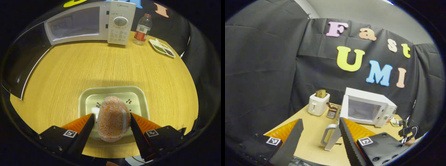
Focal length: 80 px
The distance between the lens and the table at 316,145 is 31 centimeters.
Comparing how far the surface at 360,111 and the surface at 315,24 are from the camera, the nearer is the surface at 360,111.
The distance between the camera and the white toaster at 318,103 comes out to 60 centimeters.
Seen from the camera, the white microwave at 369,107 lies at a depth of 68 centimeters.
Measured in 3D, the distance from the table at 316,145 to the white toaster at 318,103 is 35 centimeters.
